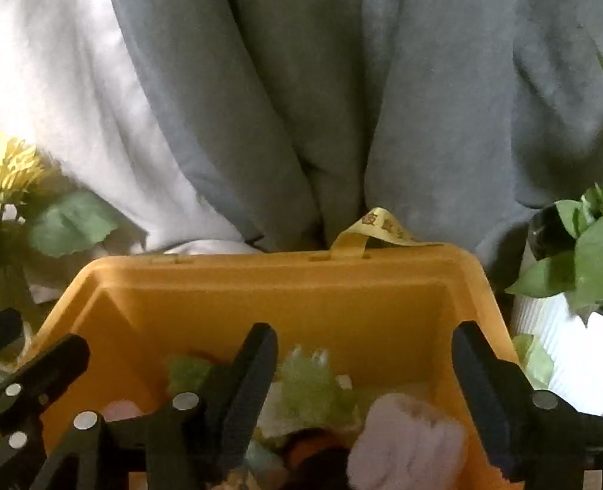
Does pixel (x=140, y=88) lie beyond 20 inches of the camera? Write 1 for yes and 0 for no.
0

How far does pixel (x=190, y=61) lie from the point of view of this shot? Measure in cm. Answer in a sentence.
The range from the camera to pixel (x=190, y=61) is 22.6 centimetres.

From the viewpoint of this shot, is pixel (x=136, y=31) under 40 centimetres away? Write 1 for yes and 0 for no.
1

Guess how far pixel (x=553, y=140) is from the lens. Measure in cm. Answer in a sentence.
Pixel (x=553, y=140) has a depth from the camera of 25.8 centimetres.

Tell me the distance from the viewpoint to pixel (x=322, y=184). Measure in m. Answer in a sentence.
The depth of pixel (x=322, y=184) is 0.310 metres.

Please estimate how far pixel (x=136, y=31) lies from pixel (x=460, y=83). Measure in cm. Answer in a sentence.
Measured point to point, pixel (x=136, y=31) and pixel (x=460, y=83) are 24.0 centimetres apart.

